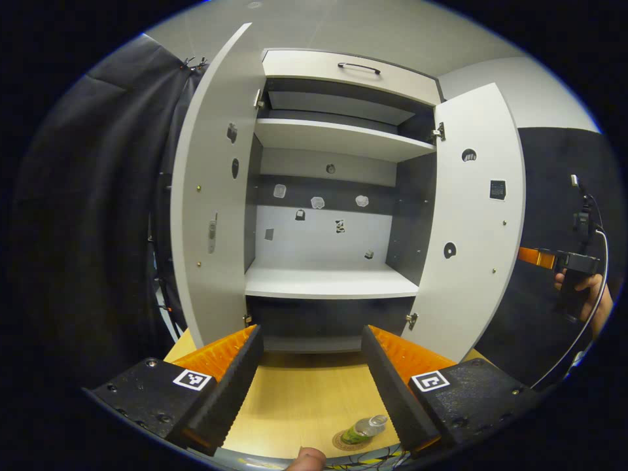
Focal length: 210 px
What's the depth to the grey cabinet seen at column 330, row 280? 568 mm
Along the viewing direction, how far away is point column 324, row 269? 674 mm
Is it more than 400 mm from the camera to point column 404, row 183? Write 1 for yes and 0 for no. 1
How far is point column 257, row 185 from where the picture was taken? 652 mm
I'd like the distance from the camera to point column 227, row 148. 272 mm
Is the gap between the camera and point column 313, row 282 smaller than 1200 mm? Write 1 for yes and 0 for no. 1
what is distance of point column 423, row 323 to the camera 440 mm
